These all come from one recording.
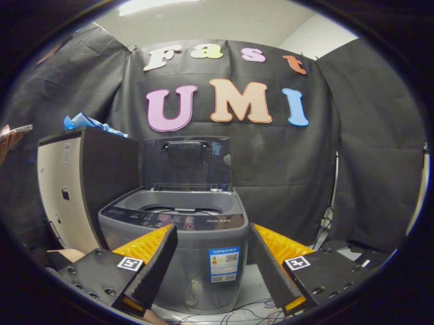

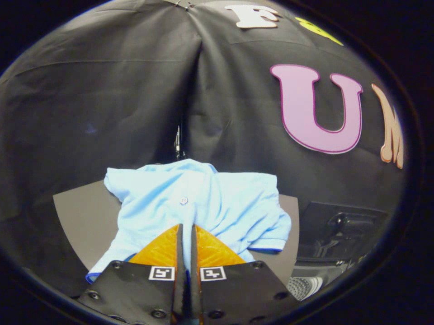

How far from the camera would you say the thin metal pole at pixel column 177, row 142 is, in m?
0.504
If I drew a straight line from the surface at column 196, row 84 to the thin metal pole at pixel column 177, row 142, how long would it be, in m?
0.248
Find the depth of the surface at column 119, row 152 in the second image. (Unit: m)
0.307
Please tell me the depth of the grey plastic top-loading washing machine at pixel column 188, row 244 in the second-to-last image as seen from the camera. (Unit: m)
0.223
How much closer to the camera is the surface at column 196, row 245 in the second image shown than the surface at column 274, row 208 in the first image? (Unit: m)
0.634
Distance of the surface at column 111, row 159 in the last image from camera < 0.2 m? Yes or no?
No.
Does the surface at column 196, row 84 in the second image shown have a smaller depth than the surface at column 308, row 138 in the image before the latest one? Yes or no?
Yes.
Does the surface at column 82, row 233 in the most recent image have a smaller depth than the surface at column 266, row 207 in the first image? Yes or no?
Yes.
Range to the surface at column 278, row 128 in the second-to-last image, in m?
0.736
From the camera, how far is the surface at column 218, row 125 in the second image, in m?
0.491
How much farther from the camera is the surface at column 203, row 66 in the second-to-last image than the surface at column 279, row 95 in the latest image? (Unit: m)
0.340
